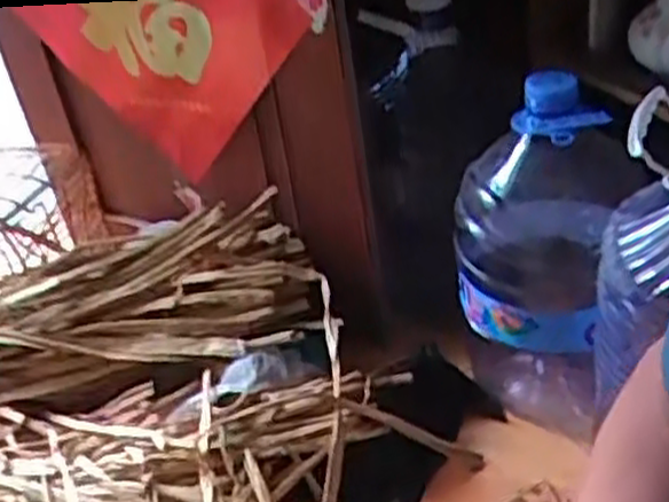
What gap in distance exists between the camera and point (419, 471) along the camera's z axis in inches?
43.26

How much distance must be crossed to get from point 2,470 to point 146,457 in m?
0.201

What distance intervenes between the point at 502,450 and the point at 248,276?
410 millimetres

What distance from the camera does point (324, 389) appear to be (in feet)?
3.649

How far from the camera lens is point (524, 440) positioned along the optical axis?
3.749 ft

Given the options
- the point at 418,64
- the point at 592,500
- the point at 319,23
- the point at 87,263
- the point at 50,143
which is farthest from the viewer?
the point at 50,143

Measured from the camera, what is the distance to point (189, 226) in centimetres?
128.1

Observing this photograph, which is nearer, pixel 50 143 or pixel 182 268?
pixel 182 268

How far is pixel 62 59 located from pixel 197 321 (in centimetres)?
44.1

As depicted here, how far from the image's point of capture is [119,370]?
3.997 ft

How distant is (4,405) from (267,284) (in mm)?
394

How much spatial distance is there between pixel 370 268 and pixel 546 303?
0.886ft

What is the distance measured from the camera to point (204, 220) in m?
1.270

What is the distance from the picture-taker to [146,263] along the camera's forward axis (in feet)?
4.142

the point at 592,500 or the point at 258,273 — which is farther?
the point at 258,273

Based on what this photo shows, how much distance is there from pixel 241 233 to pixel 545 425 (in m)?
0.484

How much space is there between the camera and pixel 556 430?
116.8 cm

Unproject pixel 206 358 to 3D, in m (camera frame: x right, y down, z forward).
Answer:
(-0.170, 0.142, 1.194)

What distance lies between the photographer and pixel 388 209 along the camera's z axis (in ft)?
3.861

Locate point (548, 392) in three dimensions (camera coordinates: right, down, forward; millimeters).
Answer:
(280, 185, 1169)

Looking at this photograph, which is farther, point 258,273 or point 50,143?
point 50,143

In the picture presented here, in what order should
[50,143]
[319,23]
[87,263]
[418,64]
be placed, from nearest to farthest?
[319,23], [418,64], [87,263], [50,143]

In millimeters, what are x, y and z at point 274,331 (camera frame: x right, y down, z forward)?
(-83, 111, 1233)
